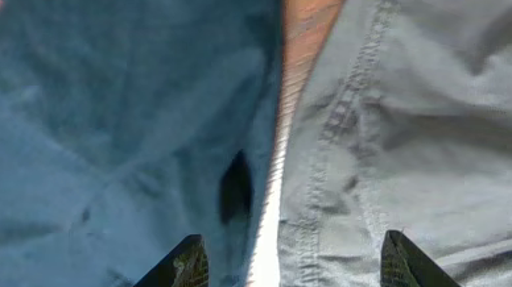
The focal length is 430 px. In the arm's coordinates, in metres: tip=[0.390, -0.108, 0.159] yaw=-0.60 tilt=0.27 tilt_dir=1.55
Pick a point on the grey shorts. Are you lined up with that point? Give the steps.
Grey shorts: at (507, 73)
Spot straight below the gripper: (336, 113)
Offset right in the picture ≈ 0.093 m
Offset up in the picture ≈ 0.027 m
Picture right, in the arm's axes = (cos(yaw), sin(yaw)) = (cos(-0.60), sin(-0.60)) = (0.825, -0.565)
Picture up, in the arm's axes = (-sin(yaw), cos(yaw)) = (0.565, 0.825)
Move = offset right × picture right + offset up × picture up = 0.093 × (0.825, -0.565) + 0.027 × (0.565, 0.825) = (0.092, -0.030) m
Goal = tip + move = (0.390, -0.108) + (0.092, -0.030) = (0.482, -0.138) m
Length of the move = √(0.092² + (-0.030)²) = 0.097 m
Lined up (within 0.02 m)? 0.097 ≥ 0.02, so no
